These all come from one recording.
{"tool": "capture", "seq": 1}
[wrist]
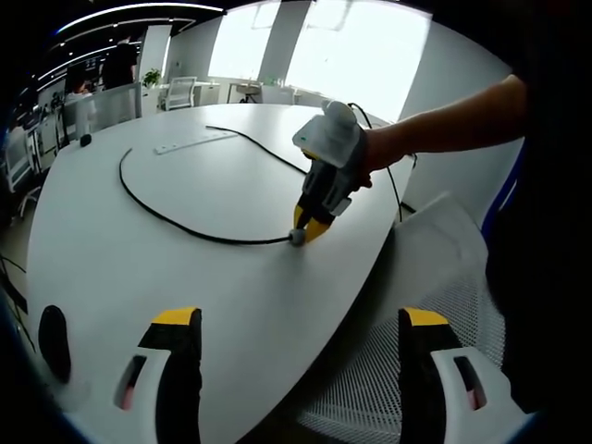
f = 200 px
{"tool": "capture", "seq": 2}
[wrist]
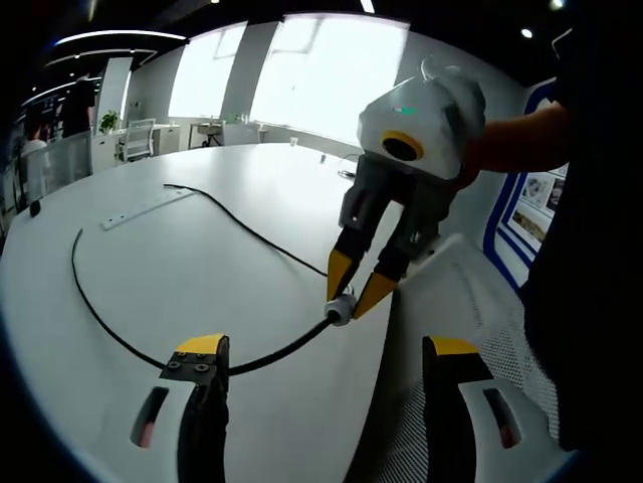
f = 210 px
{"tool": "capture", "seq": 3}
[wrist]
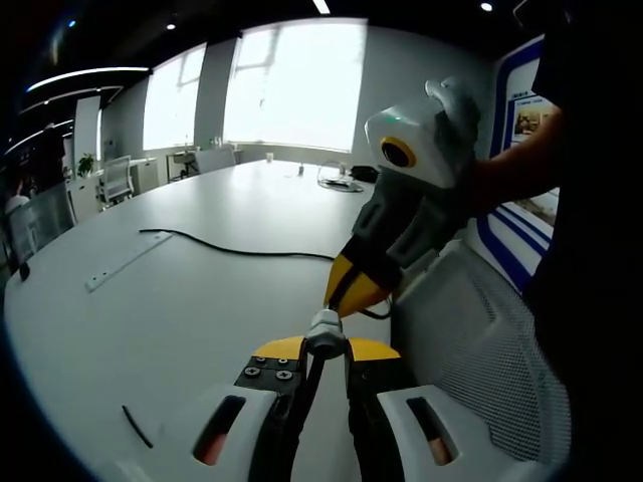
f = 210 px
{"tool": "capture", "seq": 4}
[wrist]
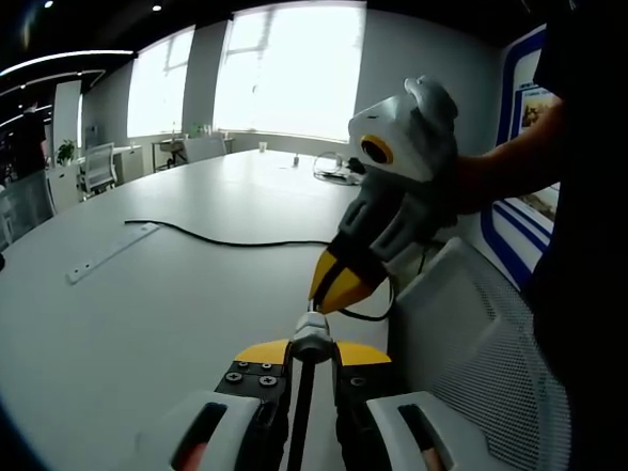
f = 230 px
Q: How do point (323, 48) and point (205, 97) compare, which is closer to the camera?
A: point (323, 48)
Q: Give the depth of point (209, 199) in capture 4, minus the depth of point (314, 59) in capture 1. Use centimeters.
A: -150.0
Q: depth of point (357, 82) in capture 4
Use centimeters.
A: 194.1
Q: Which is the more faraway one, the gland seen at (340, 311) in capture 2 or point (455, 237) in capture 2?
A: point (455, 237) in capture 2
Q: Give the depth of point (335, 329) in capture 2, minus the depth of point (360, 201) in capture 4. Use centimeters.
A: 7.2
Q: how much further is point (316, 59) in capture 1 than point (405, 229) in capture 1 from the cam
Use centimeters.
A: 181.1
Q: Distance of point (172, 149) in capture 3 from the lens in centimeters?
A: 292.4
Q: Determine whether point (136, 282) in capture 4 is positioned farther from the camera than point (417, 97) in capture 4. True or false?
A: true
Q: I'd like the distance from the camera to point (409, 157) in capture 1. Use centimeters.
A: 123.5
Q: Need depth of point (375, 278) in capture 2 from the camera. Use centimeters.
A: 16.5
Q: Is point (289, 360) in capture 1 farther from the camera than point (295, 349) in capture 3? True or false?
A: true
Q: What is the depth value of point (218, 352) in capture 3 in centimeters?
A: 23.5
